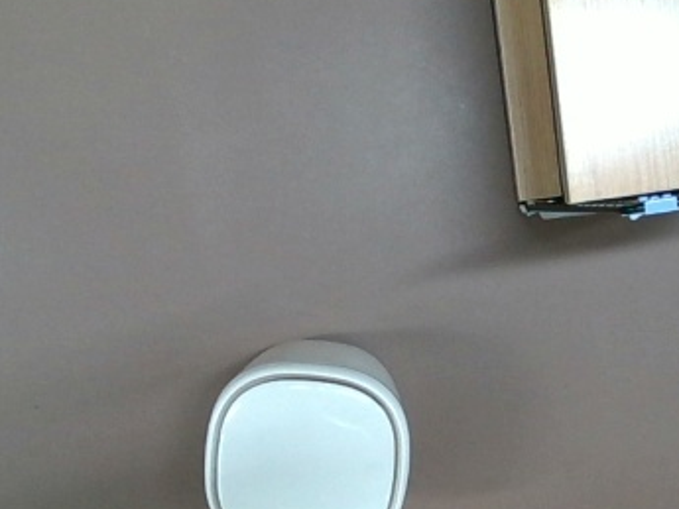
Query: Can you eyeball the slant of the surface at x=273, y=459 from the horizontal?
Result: Approximately 7°
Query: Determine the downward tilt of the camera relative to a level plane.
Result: Approximately 85°
